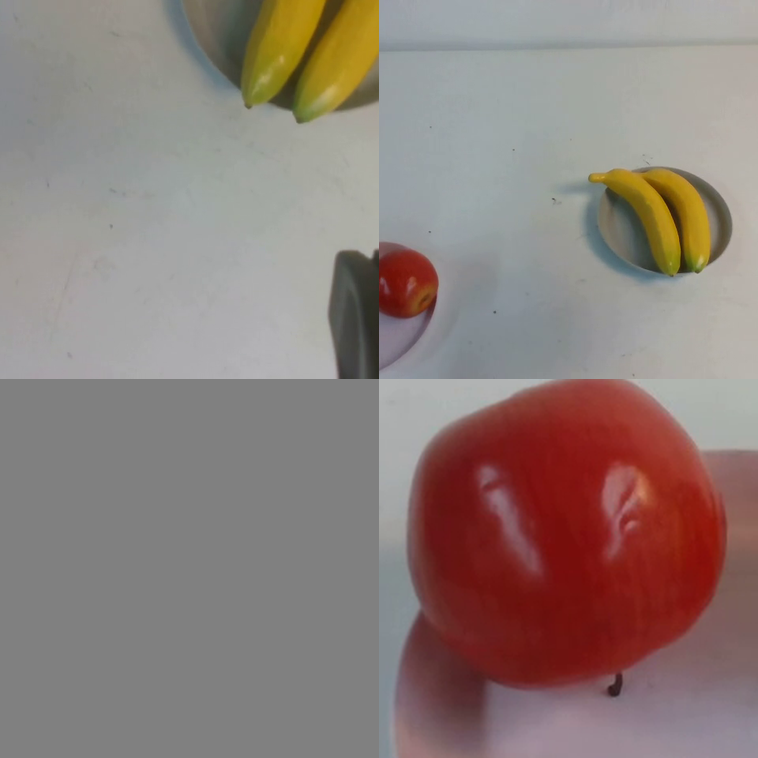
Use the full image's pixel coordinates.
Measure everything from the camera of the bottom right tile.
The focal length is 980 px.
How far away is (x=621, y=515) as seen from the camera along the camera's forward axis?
209 mm

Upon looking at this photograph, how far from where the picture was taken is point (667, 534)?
0.21m

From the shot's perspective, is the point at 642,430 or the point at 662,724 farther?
the point at 662,724

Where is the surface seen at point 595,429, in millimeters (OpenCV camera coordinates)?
(6, -30, 211)

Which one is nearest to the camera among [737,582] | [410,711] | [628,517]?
[628,517]

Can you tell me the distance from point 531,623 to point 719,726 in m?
0.07

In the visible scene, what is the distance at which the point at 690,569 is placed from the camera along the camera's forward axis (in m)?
0.22

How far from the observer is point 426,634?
276 mm

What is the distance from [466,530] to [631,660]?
0.05 m

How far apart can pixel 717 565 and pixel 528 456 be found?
58 millimetres

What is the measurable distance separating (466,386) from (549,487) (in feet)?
0.62

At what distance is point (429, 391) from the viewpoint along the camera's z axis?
384 mm

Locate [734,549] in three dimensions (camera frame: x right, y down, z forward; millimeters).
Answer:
(52, -6, 304)

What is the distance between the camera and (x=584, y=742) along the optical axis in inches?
10.23

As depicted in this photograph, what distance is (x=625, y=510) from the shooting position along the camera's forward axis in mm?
209

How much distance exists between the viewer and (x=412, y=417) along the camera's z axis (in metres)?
0.37

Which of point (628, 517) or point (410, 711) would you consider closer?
point (628, 517)
